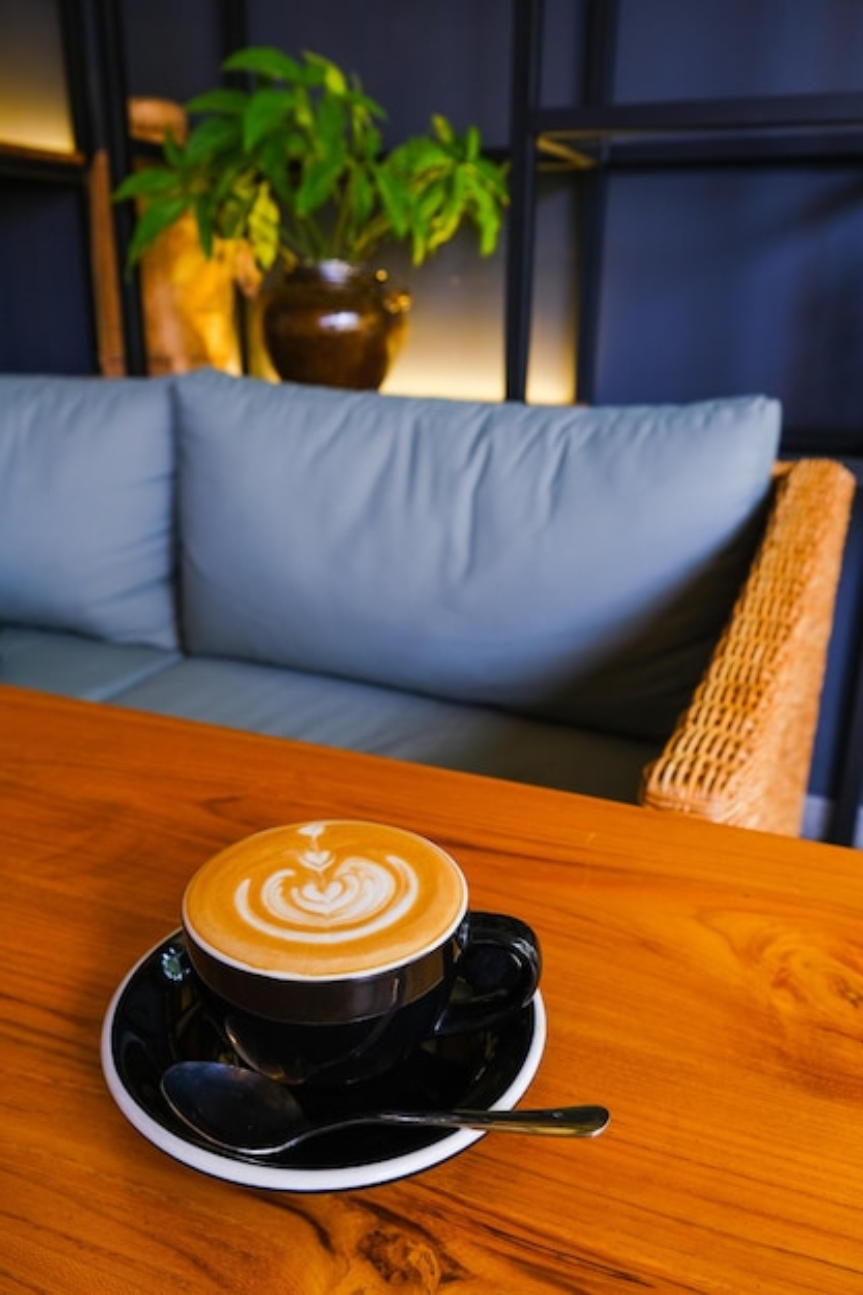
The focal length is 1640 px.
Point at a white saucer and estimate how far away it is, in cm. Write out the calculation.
Position in the image: (330, 1159)
Edge pixels: (102, 1060), (512, 1105)
Span in the image = √((512 - 102)² + (1105 - 1060)²) = 412 px
True span ≈ 15.0 cm
Depth = focal length · true span / span in the image = 1640 · 15.0 / 412 = 59.7 cm
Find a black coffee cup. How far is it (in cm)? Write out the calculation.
Position in the image: (348, 948)
Edge pixels: (187, 931), (539, 969)
Span in the image = √((539 - 187)² + (969 - 931)²) = 354 px
True span ≈ 12.7 cm
Depth = focal length · true span / span in the image = 1640 · 12.7 / 354 = 58.8 cm
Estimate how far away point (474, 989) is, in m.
0.627
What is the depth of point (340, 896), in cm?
60.4
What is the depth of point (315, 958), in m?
0.571
